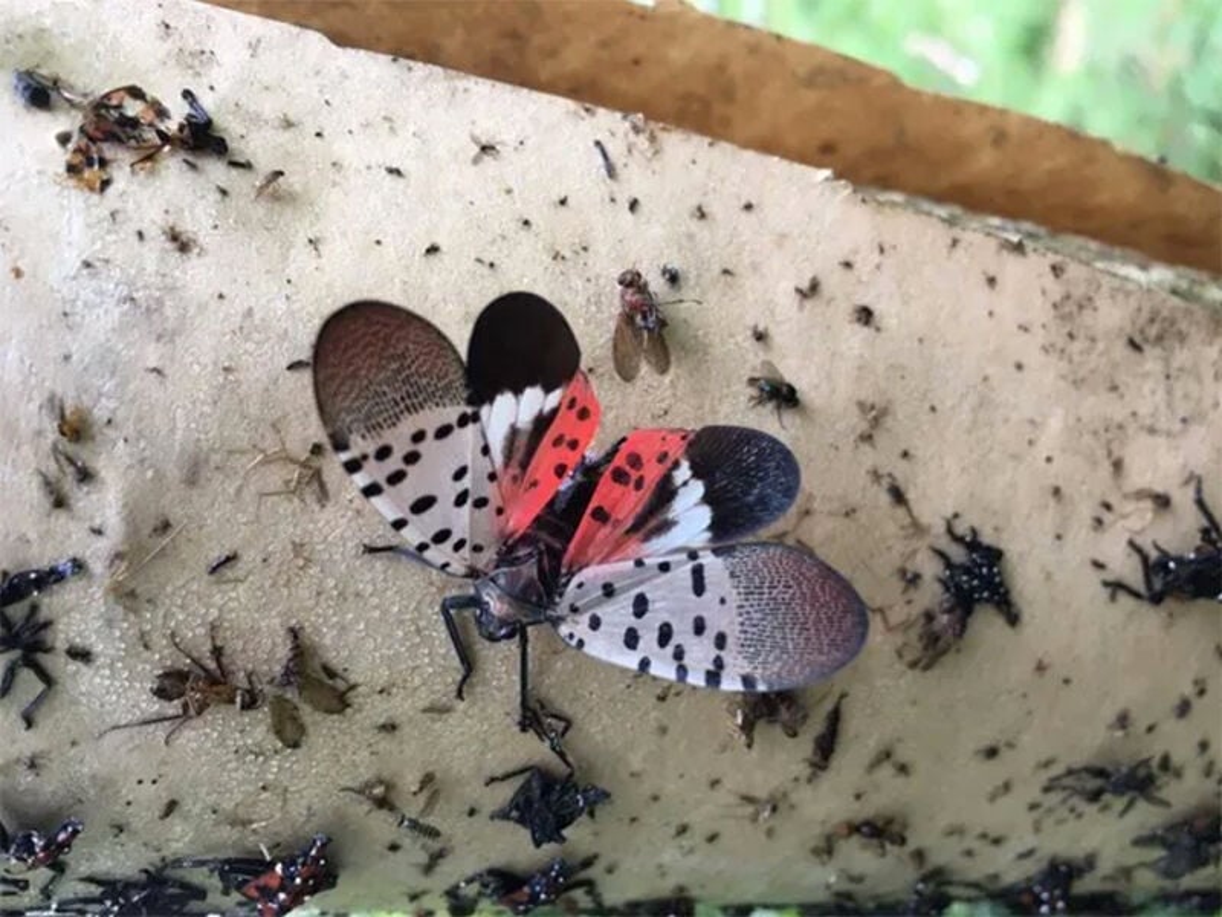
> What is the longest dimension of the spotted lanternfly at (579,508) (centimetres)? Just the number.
4.1
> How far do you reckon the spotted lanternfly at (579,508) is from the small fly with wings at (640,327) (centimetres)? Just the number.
1.5
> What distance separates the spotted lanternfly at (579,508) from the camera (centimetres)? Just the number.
15.9
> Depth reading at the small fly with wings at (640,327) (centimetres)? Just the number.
16.6
